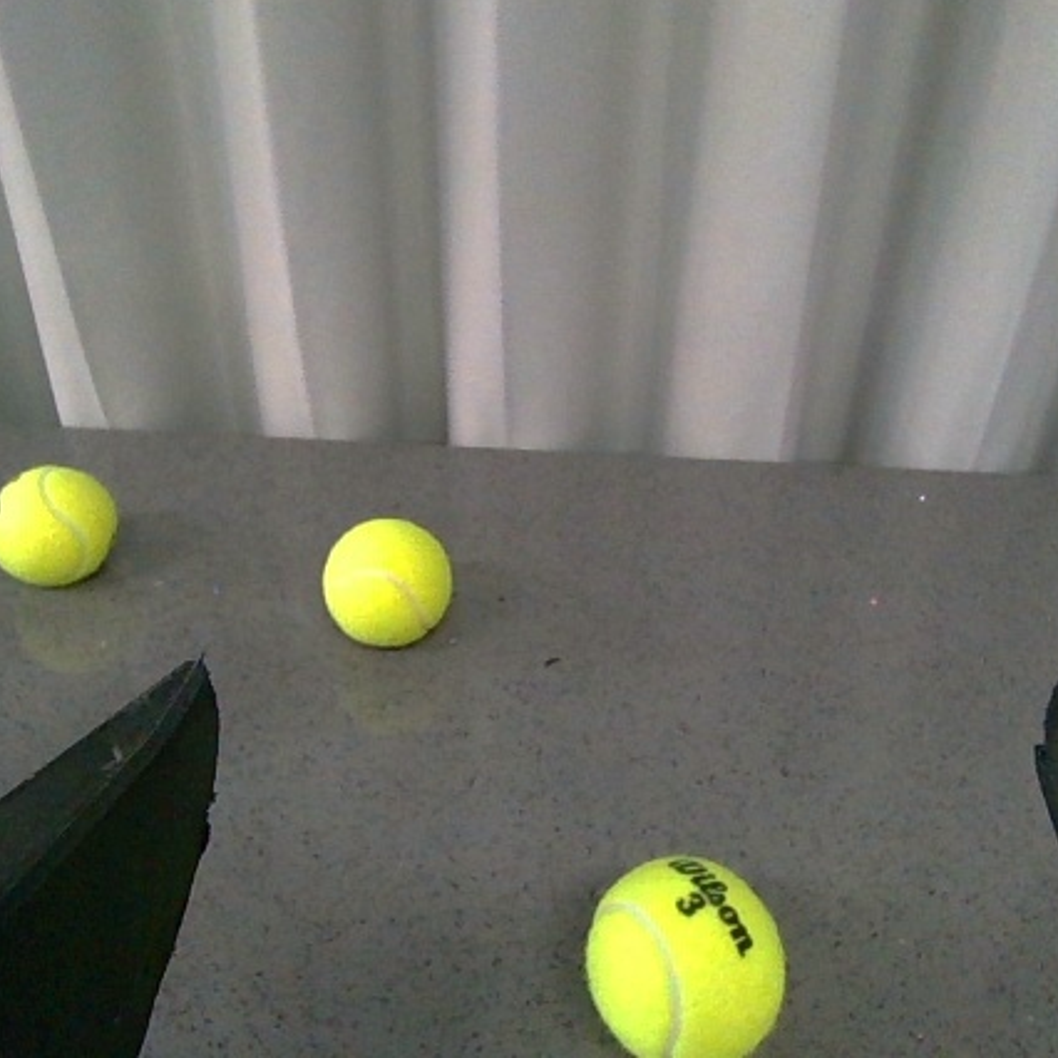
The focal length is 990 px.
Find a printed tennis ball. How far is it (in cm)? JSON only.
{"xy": [684, 944], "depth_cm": 30.6}
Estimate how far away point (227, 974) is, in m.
0.37
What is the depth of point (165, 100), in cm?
63.9
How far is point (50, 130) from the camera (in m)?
0.62
